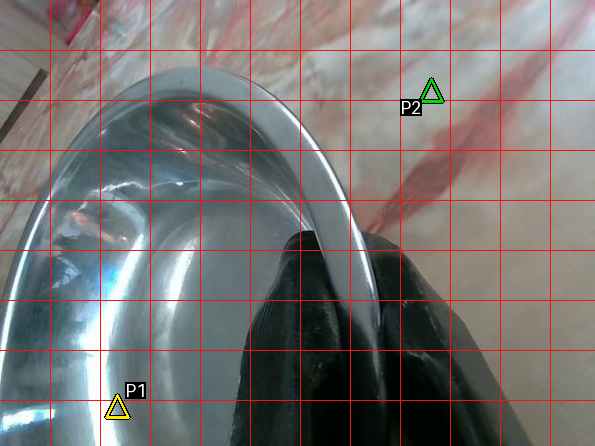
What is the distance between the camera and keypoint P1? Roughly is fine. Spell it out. Sixteen centimetres.
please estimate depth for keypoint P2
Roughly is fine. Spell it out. Fifteen centimetres.
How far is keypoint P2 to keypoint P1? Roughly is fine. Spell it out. Eighteen centimetres.
